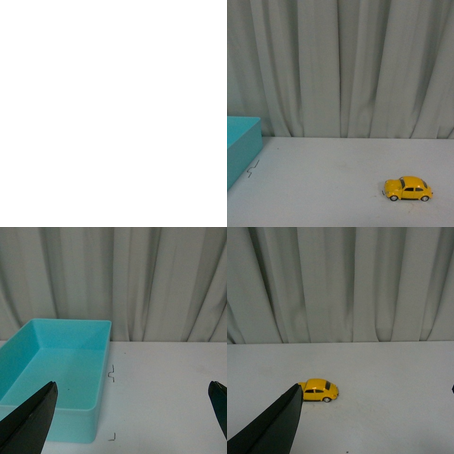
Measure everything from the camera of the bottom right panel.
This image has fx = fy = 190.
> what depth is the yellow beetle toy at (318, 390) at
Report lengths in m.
0.385 m, roughly.
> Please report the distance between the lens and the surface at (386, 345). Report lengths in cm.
Estimated at 62.4 cm.
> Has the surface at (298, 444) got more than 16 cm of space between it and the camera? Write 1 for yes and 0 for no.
1
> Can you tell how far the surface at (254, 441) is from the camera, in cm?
6.7 cm, roughly.
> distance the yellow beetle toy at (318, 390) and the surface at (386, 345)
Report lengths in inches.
About 12.7 in apart.
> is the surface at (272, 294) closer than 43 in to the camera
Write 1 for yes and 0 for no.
1
